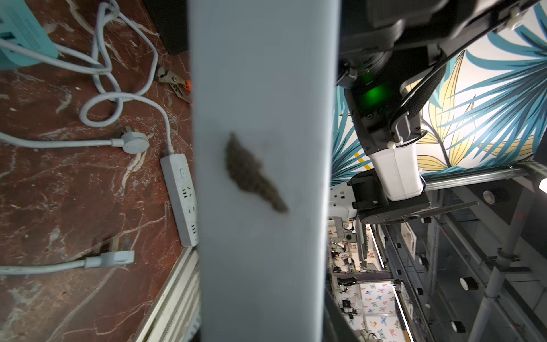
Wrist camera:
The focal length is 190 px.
**Depth estimate for the strip at (180, 197), please. [cm] Don't use digits.**
thirty-seven centimetres

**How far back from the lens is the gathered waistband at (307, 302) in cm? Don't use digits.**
not in frame

**depth from camera for point (84, 196)
[cm] Don't use digits.**
twenty-five centimetres

